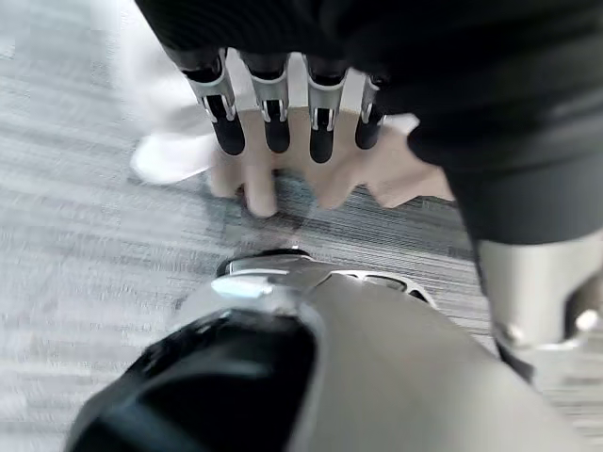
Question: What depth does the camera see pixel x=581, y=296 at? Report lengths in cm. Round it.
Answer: 8cm.

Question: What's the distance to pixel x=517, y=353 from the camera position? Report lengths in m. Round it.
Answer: 0.10m.

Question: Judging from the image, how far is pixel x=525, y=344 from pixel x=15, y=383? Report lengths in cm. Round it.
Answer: 85cm.

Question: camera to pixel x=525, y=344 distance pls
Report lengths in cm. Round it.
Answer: 9cm.

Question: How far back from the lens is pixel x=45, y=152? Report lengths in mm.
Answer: 577mm.

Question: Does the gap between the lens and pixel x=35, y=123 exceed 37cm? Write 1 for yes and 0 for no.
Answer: 1

